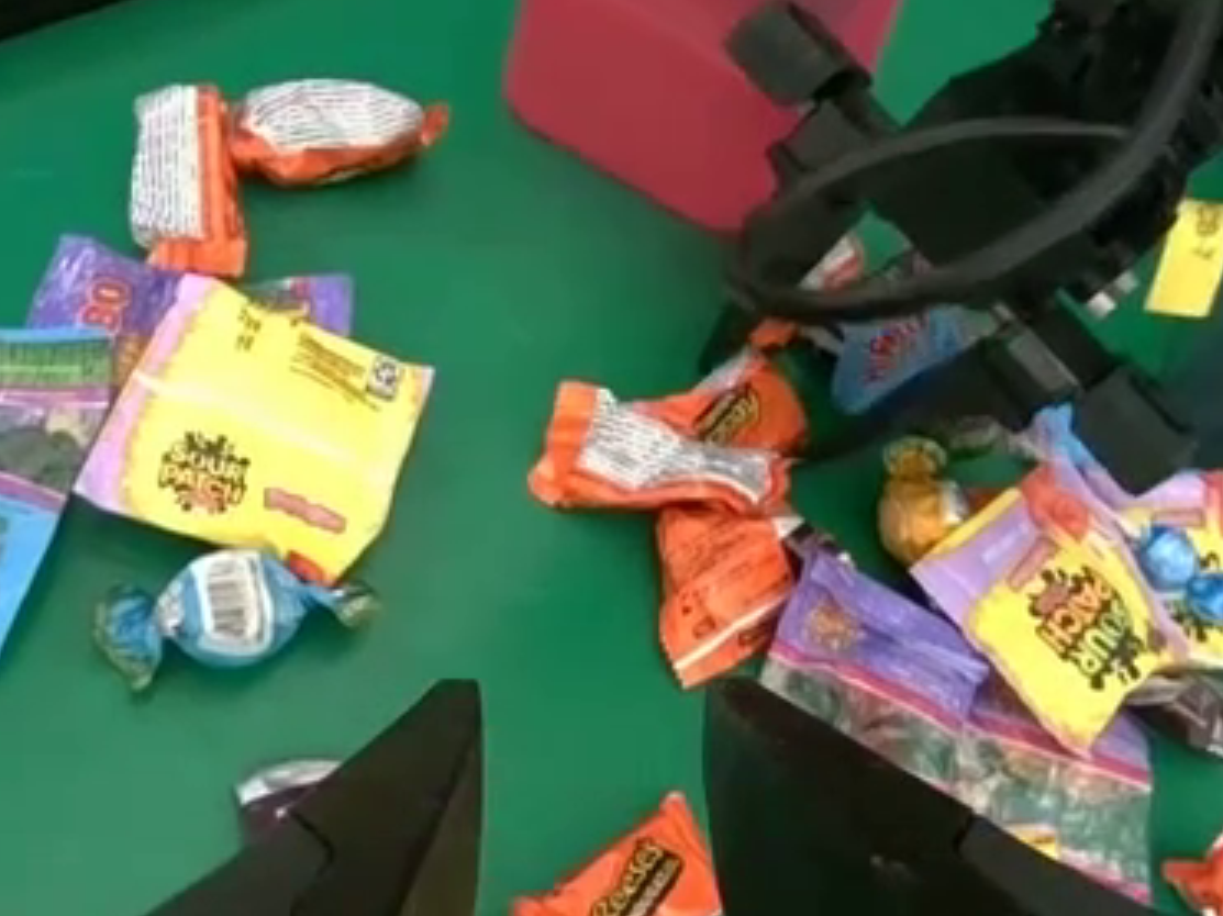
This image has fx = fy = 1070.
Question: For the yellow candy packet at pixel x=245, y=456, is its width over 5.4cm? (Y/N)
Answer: Y

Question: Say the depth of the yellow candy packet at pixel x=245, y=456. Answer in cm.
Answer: It's about 29.2cm away.

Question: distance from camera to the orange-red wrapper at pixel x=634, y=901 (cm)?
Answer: About 27.0cm.

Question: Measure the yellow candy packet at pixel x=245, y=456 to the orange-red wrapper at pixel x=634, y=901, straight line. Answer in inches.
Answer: Straight line: 6.1in.

